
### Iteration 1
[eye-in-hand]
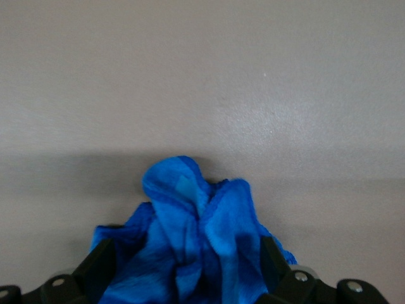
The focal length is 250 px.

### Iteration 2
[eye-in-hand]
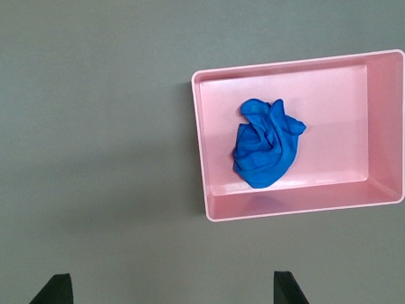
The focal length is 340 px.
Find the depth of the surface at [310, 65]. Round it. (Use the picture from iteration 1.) ~16 cm
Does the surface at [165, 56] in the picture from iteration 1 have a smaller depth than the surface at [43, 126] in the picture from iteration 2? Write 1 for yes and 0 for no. 1
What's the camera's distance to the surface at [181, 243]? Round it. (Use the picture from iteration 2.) ~66 cm
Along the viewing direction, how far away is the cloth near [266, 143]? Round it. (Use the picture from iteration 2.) ~60 cm
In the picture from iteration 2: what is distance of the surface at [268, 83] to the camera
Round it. ~61 cm
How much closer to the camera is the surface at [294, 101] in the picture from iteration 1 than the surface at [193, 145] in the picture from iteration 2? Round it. 47 cm
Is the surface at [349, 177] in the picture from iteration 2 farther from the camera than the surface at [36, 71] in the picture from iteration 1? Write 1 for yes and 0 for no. 1
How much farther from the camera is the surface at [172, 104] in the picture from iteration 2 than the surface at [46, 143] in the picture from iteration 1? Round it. 45 cm
